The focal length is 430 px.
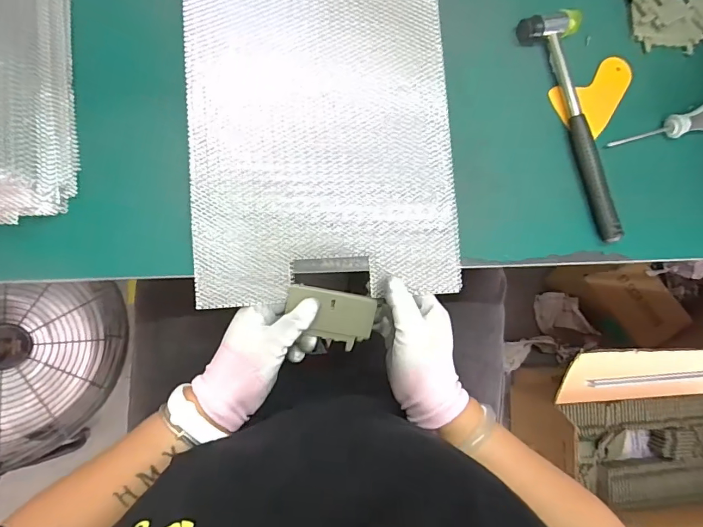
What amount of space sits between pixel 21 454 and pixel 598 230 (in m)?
1.01

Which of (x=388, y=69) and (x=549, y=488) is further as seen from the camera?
(x=388, y=69)

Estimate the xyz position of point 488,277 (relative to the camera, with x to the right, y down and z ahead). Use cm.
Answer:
(19.6, 2.1, 62.3)

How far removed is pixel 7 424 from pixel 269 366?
690mm

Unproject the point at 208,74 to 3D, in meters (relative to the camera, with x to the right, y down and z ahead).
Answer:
(-0.132, -0.174, 0.399)

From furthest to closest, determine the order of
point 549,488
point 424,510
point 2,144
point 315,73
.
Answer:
point 315,73 → point 549,488 → point 2,144 → point 424,510

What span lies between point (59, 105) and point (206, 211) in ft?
0.52

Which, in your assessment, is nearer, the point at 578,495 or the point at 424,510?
the point at 424,510

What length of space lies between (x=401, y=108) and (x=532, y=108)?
0.498 ft

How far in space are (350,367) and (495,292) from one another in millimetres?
241

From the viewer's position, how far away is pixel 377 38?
1.419 ft

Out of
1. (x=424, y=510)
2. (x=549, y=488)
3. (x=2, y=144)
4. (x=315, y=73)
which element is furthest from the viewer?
(x=315, y=73)

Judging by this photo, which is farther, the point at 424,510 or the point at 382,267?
the point at 382,267

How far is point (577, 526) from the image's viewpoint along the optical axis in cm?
35.4

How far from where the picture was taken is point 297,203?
0.41 metres

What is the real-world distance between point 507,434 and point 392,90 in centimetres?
34.4

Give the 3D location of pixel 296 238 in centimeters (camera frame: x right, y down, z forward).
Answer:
(-5.1, -2.4, 40.9)

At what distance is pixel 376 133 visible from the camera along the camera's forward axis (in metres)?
0.42

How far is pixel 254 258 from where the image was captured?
40.3 cm

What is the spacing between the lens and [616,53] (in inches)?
18.46

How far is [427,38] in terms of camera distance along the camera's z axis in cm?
44.0

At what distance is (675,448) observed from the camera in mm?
916

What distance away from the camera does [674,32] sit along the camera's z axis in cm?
47.3
